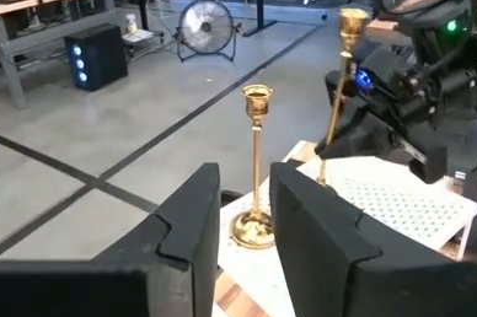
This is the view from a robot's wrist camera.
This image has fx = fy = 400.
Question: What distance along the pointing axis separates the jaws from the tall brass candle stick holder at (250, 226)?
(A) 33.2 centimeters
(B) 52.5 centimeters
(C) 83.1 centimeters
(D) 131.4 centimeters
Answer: A

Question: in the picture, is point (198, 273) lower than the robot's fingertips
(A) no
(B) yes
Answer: B

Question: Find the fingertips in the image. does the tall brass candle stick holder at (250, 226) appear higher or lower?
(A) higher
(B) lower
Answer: B

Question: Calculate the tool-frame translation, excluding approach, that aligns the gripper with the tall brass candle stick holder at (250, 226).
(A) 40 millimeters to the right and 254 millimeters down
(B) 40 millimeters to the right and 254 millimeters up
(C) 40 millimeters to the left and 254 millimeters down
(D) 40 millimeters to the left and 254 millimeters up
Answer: A

